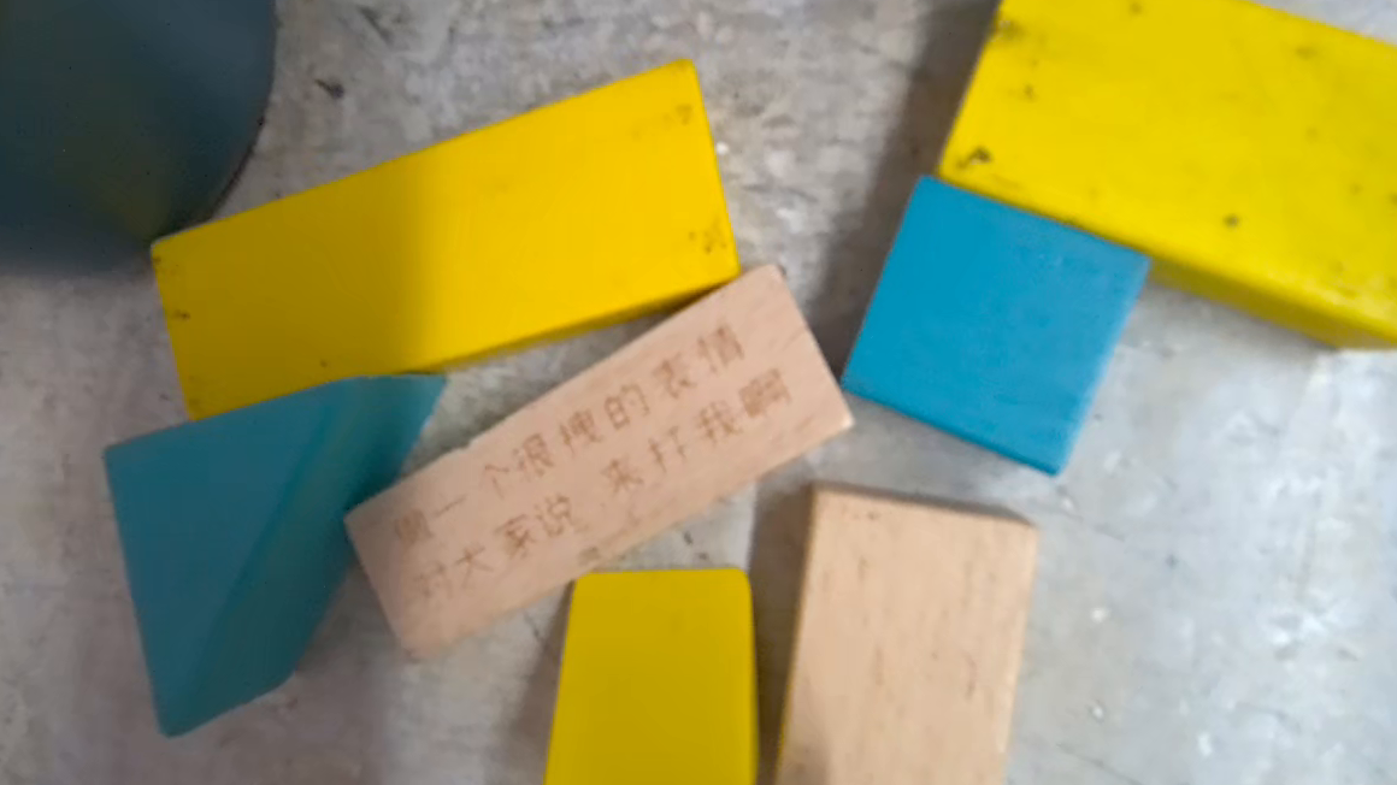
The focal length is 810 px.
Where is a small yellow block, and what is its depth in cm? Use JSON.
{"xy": [649, 701], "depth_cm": 11.7}
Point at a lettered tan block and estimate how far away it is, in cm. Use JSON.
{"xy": [603, 462], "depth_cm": 11.6}
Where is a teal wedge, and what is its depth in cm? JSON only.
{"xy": [241, 537], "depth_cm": 11.0}
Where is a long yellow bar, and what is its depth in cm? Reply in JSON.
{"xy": [447, 238], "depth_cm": 11.9}
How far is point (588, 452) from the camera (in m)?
0.117
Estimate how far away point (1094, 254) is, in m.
0.103
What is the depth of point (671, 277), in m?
0.113
